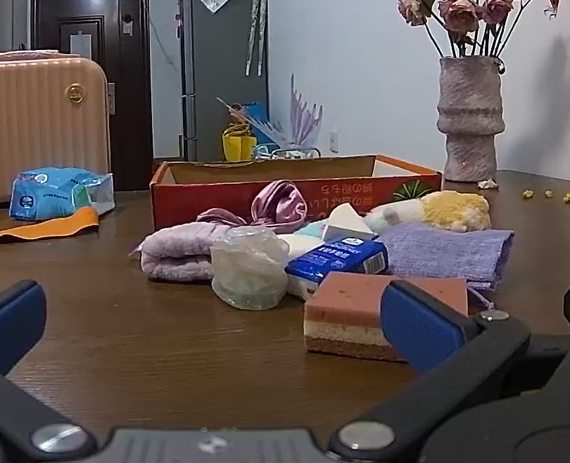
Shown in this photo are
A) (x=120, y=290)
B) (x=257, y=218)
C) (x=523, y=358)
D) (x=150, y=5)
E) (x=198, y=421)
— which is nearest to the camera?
(x=523, y=358)

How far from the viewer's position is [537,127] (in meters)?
1.048

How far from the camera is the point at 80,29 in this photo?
452.3 centimetres

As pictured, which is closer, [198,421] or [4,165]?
[198,421]

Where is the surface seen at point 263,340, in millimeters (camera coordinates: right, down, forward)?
(-13, 73, 347)

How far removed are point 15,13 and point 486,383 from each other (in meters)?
4.944

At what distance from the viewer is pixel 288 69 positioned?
2.952m

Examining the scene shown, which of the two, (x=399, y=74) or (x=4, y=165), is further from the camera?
(x=399, y=74)

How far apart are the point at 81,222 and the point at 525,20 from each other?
997 millimetres

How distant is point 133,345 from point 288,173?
19.29 inches

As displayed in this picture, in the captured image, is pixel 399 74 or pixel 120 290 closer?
pixel 120 290

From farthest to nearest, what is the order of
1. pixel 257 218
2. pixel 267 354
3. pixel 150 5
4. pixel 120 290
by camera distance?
pixel 150 5 → pixel 257 218 → pixel 120 290 → pixel 267 354

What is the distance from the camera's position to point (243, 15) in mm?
3259

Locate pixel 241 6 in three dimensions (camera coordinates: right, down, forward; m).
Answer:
(-0.270, -1.478, 3.241)

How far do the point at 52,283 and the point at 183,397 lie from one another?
228 mm

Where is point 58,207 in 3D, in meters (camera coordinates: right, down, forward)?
(-0.305, -0.028, 0.666)

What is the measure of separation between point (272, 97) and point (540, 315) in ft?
10.227

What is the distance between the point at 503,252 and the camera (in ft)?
1.353

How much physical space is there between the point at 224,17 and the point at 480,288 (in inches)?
127.49

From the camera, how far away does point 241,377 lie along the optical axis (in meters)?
0.296

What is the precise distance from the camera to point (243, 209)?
1.785ft

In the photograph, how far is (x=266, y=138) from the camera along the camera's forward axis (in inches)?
114.69

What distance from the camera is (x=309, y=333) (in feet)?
1.055
